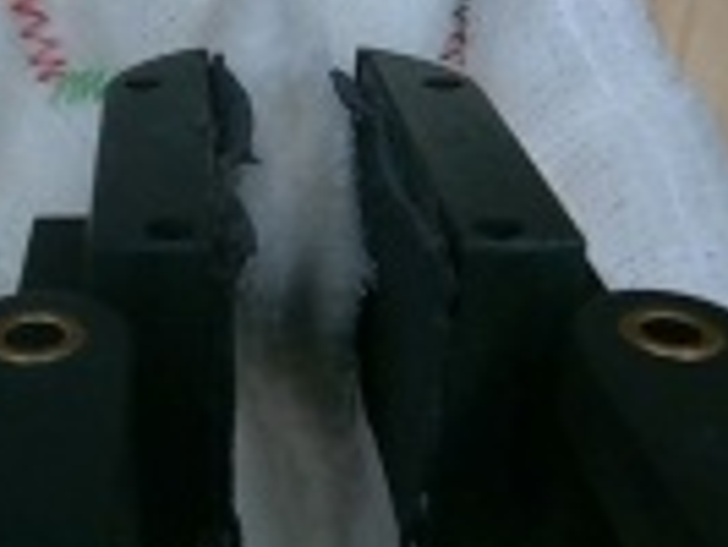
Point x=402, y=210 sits 92 mm from the camera.
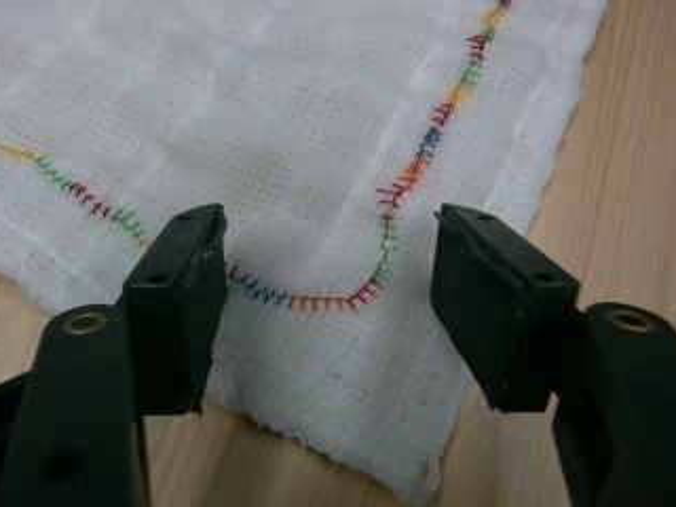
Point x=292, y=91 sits 131 mm from the camera.
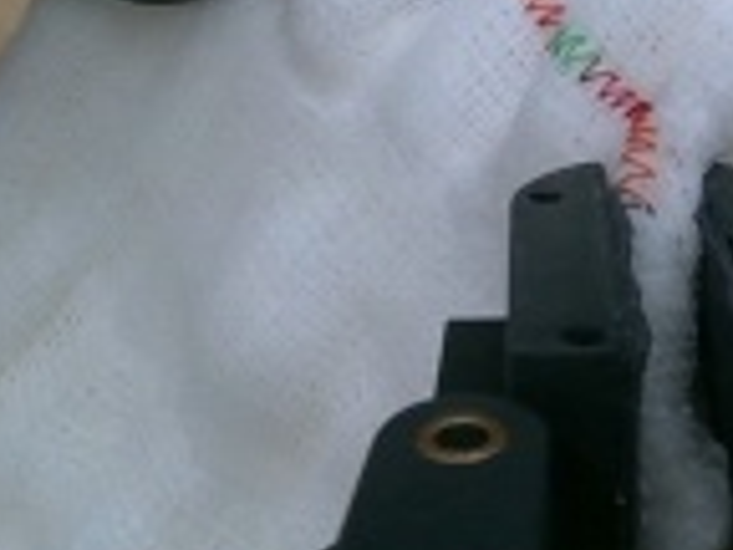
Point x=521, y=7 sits 104 mm from the camera.
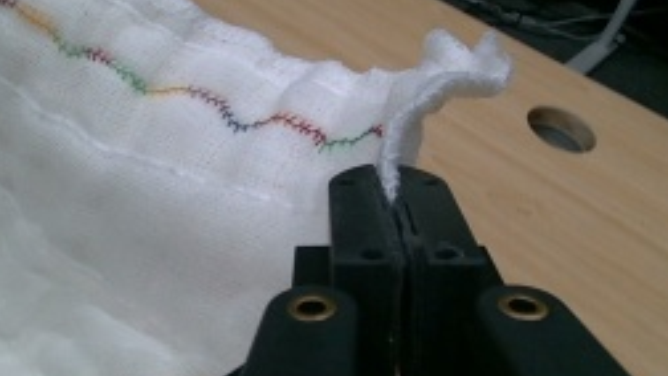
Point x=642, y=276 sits 318 mm from the camera.
